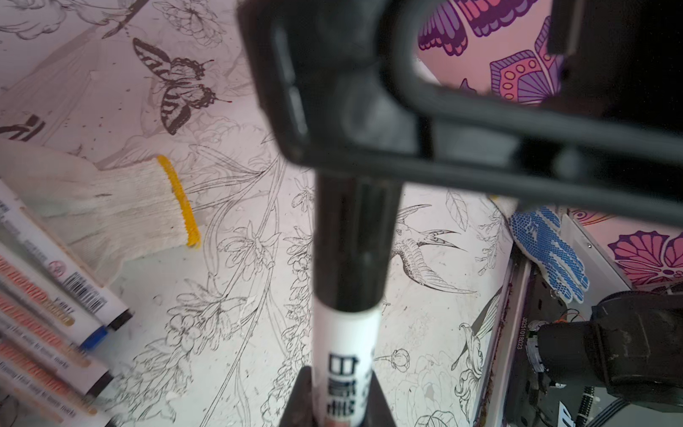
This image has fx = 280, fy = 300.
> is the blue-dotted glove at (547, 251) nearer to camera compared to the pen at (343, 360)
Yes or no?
No.
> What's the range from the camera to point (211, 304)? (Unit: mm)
205 mm.
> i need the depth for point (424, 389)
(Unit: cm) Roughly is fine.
27 cm.
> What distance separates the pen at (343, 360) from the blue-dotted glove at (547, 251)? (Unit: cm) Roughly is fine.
50 cm.
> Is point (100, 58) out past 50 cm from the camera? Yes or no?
No.
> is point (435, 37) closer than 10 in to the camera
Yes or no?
No.
